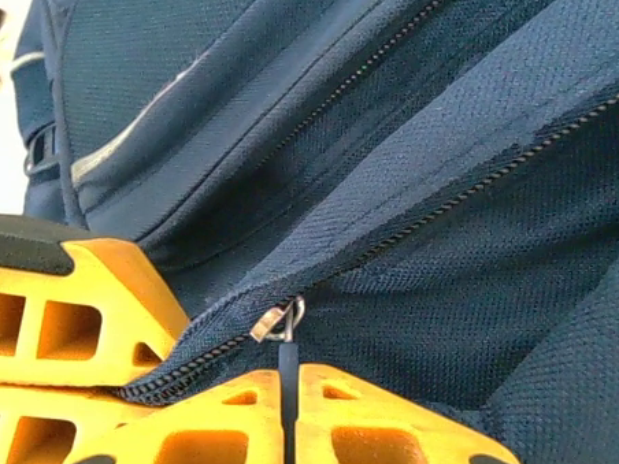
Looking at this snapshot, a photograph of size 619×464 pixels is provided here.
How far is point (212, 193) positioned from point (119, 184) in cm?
4.6

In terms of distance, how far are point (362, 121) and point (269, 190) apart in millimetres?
31

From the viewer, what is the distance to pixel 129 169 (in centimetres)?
16.9

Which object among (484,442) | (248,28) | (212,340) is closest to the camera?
(484,442)

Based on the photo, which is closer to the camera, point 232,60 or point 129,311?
point 129,311

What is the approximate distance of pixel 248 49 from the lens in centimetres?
14.3

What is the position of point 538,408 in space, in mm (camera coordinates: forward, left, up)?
(100, -42, -32)

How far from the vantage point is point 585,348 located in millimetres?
99

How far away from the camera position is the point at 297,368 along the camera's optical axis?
9.0cm

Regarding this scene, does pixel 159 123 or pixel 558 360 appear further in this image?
pixel 159 123

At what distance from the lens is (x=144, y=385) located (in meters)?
0.09

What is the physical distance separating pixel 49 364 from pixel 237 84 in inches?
3.49

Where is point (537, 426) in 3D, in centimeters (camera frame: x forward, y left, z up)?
(9.9, -4.1, -3.5)

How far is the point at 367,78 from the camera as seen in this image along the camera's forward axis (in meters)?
0.12

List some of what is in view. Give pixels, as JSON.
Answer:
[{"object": "metal slider", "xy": [277, 318]}]

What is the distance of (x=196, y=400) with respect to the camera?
0.08 meters

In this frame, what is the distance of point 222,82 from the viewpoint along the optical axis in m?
0.15
